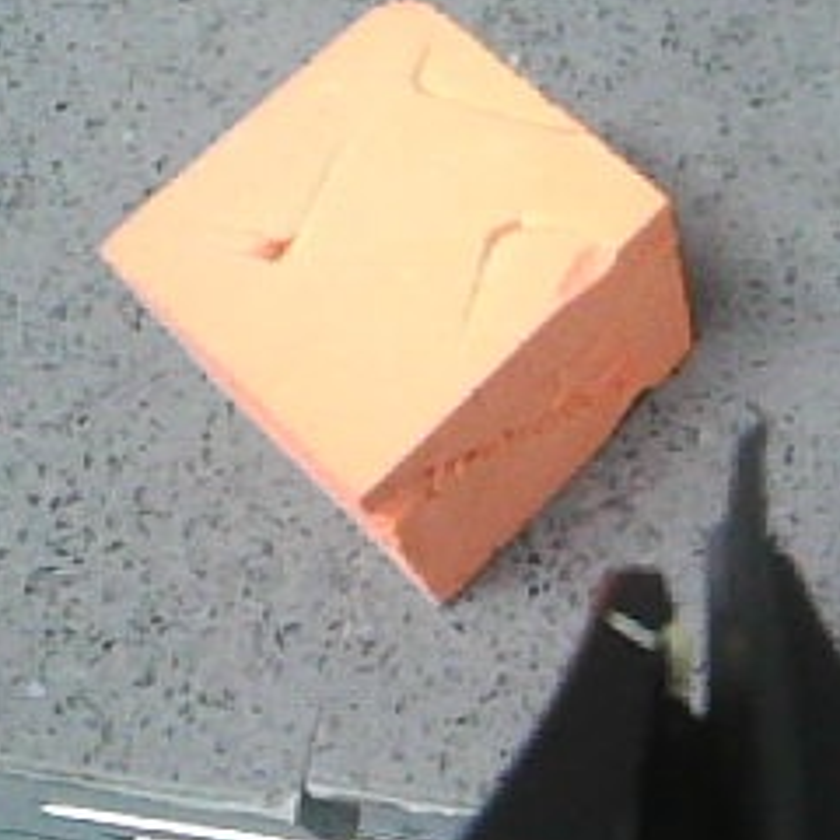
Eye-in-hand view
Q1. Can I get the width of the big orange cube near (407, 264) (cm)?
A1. 7.9 centimeters

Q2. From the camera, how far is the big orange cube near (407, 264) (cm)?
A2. 25.2 centimeters

